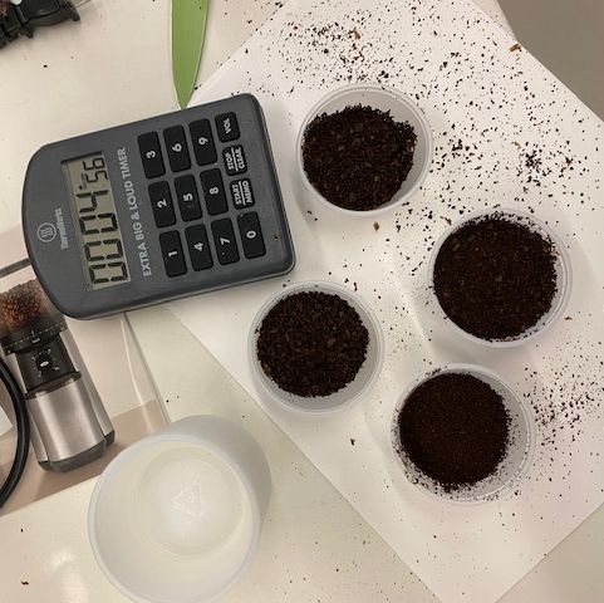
Seen from the camera, the timer display digits lies at a depth of 0.436 m.
The depth of the clear plastic cup at (559,269) is 0.448 m.
The segment joining the cup of fine ground coffee at (462,434) and the cup of coarse ground coffee at (500,277) has a length of 0.071 m.
